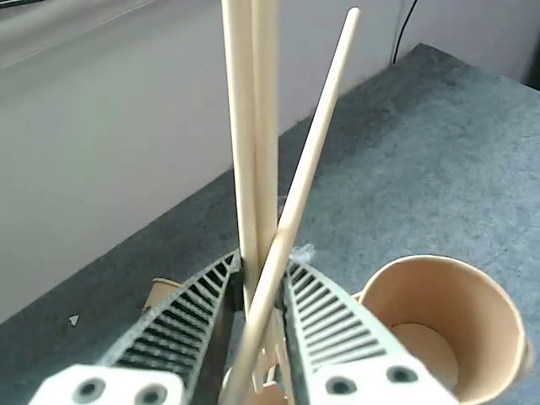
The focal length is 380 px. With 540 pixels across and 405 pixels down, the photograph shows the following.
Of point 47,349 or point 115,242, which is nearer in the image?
point 47,349

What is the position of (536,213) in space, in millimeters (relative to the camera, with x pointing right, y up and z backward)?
(285, -11, -409)

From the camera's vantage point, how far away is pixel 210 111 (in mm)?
451

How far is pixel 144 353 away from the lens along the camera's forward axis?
8.6 cm

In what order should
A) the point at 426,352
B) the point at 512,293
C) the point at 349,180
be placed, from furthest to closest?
the point at 349,180 > the point at 512,293 > the point at 426,352

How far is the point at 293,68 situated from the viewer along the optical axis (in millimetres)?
498

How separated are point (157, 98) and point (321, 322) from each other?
356mm

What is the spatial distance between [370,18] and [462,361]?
470 mm

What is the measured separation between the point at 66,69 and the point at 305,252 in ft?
0.95

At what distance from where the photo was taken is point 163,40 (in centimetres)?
36.8

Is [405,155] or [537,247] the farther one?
[405,155]

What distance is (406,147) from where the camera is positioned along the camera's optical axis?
504 mm

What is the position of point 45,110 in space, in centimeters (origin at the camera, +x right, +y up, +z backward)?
(-19.6, 8.0, -33.4)

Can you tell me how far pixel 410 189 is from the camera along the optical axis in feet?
1.51

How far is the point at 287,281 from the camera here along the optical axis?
4.57 inches

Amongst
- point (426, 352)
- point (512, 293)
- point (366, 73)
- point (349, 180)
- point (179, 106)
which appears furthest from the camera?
point (366, 73)

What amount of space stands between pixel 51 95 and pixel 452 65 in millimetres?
560

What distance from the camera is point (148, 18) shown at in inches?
13.64

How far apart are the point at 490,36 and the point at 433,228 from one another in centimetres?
63.3

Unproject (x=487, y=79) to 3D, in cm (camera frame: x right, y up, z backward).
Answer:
(32.1, 18.2, -56.5)

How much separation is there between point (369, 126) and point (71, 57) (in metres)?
0.38

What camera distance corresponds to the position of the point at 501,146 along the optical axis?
479 mm

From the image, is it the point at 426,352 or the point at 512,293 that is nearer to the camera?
the point at 426,352
